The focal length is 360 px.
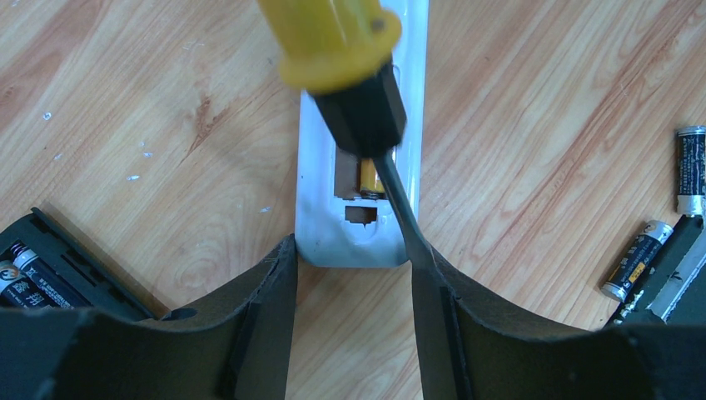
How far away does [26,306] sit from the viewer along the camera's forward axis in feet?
0.427

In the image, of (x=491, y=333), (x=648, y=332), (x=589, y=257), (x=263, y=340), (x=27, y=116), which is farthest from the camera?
(x=589, y=257)

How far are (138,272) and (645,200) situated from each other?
23.4cm

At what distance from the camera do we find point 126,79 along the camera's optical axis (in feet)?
0.475

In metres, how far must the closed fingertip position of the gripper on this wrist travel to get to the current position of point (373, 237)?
0.016

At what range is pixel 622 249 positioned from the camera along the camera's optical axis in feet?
0.567

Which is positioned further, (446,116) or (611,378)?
(446,116)

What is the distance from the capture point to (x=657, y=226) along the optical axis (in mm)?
167

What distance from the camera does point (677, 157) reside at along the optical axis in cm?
17.6

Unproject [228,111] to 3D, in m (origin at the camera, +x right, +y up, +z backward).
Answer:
(-0.055, 0.038, -0.150)

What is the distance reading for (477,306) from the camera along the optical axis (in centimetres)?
8.3

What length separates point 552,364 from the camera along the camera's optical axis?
0.153 ft

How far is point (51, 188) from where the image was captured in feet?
0.465

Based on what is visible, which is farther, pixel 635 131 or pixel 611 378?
pixel 635 131

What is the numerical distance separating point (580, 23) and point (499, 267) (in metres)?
0.122

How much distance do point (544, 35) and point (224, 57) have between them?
0.145 m

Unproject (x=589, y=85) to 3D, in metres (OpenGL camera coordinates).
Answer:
(0.110, 0.056, -0.170)

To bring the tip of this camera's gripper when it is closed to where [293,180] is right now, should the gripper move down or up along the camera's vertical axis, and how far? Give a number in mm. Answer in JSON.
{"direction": "up", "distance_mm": 27}

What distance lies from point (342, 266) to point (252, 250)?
41 millimetres

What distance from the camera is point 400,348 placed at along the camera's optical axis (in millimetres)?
160

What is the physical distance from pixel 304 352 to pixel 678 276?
18.4 centimetres

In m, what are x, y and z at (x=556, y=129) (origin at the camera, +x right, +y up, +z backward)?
(0.093, 0.035, -0.168)

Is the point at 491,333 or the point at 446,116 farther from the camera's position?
the point at 446,116

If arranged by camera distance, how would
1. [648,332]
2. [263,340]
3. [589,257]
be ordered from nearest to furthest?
1. [648,332]
2. [263,340]
3. [589,257]

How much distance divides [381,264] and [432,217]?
0.038m

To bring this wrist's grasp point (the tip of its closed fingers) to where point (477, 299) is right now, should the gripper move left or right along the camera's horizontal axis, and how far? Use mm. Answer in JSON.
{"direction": "right", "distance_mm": 30}

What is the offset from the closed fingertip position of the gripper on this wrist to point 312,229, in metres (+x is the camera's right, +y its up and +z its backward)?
(-0.016, 0.008, 0.014)
